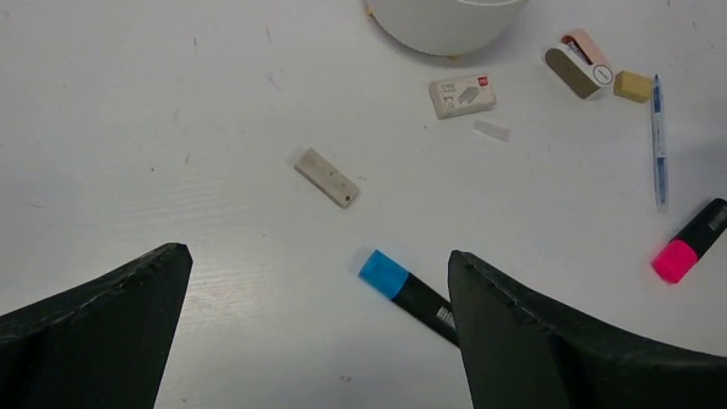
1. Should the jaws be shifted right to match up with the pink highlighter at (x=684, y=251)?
Yes
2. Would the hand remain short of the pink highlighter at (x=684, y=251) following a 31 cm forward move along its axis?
No
